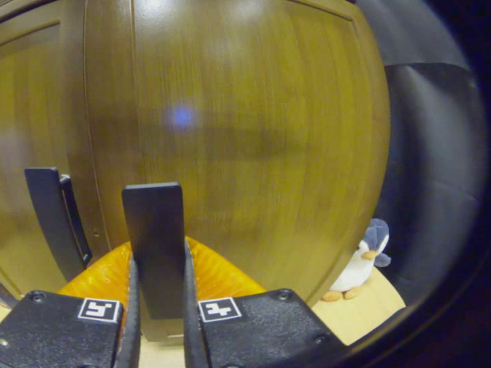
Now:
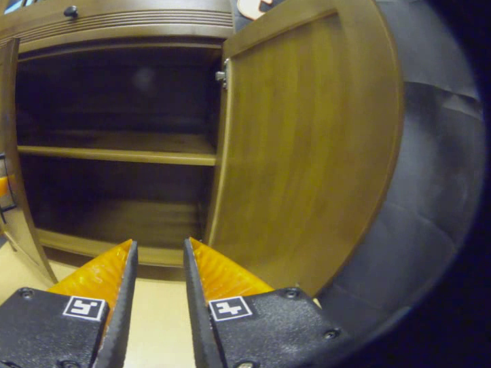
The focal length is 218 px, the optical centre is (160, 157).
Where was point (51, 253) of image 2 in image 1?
hidden
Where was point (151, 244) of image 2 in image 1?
hidden
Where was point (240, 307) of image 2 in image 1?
on the gripper
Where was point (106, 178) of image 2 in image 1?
hidden
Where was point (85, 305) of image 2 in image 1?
on the gripper
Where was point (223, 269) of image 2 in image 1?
on the gripper
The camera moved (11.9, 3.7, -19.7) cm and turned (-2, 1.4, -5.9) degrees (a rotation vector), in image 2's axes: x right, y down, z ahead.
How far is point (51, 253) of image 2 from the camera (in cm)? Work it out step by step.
In image 1: hidden, so can't triangulate
Depth ≈ 58.4 cm
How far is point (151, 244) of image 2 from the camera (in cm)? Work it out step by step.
In image 1: hidden, so can't triangulate
Depth ≈ 56.0 cm
